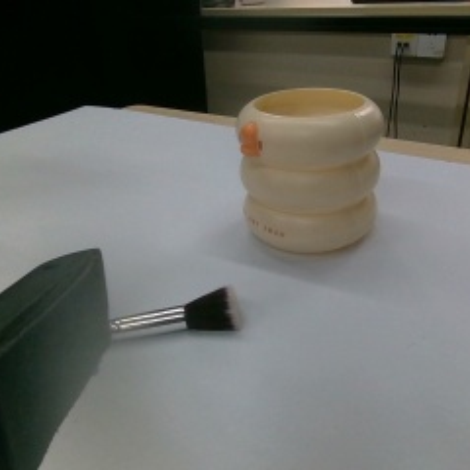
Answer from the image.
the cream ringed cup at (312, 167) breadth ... 3.7 inches
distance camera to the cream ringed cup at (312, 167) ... 10.5 inches
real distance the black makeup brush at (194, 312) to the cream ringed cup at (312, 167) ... 4.5 inches
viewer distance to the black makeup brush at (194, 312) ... 9.5 inches
